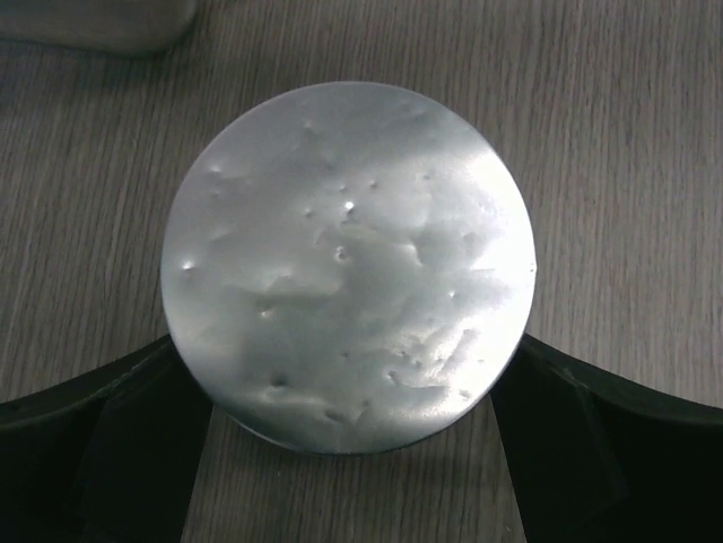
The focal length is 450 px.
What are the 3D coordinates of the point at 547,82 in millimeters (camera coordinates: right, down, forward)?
(69, -72, 166)

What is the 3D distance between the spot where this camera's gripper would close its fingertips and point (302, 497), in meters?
0.060

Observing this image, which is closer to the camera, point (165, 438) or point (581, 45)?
point (165, 438)

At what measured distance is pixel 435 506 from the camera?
0.147 meters

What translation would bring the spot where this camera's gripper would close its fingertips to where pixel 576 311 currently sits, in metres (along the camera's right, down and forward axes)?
(0.077, -0.005, 0.003)

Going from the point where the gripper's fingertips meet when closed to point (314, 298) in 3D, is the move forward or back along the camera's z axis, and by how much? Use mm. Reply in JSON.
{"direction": "back", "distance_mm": 57}

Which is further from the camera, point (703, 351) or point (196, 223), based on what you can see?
point (703, 351)

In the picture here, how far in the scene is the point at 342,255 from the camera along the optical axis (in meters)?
0.093

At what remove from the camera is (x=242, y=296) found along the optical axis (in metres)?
0.093

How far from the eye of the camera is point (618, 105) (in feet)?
0.532

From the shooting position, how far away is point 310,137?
0.097 metres

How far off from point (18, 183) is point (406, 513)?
194 mm

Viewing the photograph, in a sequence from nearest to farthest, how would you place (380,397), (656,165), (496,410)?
(380,397), (496,410), (656,165)

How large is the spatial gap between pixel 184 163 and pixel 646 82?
17.7 centimetres

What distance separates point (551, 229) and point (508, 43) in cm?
7.4

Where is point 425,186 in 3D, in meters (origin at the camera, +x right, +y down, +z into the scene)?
(0.013, -0.019, 0.095)

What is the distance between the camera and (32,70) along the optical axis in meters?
0.183

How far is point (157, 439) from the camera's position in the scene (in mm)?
100

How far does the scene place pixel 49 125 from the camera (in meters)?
0.179

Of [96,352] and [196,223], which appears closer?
[196,223]

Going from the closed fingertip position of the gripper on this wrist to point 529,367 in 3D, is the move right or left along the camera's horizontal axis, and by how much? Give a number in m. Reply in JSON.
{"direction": "right", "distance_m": 0.045}

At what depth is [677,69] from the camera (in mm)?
162

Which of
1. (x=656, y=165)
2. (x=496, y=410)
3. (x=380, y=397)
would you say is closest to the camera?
(x=380, y=397)

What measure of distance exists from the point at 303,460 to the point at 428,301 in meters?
0.091

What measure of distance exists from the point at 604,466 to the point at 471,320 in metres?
0.034

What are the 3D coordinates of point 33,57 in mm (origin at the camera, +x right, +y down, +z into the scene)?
(-138, -91, 184)

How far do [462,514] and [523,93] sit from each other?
15.1cm
